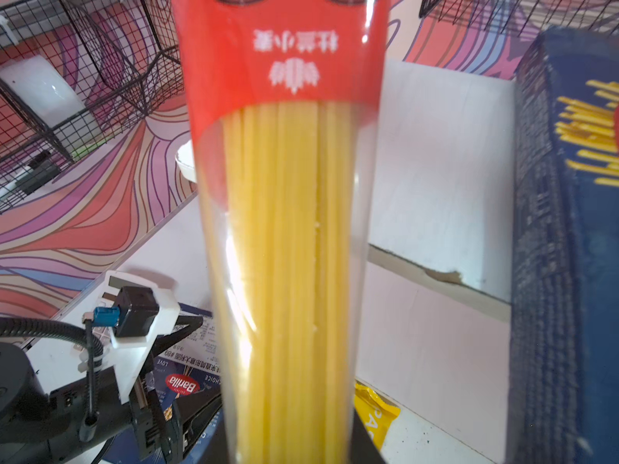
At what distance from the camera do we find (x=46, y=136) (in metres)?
0.27

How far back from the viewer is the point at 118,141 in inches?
17.94

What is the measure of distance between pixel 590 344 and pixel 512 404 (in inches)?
1.43

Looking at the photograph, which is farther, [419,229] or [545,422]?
[419,229]

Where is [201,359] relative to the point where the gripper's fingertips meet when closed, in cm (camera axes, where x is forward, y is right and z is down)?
(26.3, -14.7, 11.9)

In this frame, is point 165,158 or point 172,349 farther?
point 165,158

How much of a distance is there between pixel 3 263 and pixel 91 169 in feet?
0.65

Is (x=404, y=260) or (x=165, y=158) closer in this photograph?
(x=404, y=260)

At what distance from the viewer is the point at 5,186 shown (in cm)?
26.8

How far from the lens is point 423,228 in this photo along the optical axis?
14.4 cm

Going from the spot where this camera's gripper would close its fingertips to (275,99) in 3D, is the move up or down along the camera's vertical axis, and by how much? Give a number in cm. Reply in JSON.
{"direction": "up", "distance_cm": 7.6}

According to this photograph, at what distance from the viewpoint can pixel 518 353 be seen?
11.2 centimetres

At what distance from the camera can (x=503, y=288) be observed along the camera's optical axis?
0.13m

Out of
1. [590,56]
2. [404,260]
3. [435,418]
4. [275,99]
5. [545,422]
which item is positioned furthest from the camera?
[435,418]

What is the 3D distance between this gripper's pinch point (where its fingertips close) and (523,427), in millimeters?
82

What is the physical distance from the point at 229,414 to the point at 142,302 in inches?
7.58

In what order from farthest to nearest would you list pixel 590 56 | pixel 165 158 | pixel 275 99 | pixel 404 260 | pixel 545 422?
pixel 165 158
pixel 590 56
pixel 404 260
pixel 545 422
pixel 275 99

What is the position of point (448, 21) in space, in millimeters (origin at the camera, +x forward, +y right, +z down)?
(397, 200, -286)

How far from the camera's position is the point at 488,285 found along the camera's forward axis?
129 millimetres

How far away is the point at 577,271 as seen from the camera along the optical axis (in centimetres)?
10.2

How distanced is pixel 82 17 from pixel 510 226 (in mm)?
538

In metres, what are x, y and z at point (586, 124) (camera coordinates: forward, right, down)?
(0.138, 0.133, -0.048)

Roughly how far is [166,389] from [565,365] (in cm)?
40.2

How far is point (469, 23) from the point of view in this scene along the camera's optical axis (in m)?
0.39

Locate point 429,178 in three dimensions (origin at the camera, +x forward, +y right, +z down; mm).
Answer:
(163, 71, -30)

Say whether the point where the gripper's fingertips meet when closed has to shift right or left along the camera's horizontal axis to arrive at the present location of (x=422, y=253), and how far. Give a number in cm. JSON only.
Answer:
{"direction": "right", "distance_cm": 6.4}

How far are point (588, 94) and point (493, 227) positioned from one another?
0.08 m
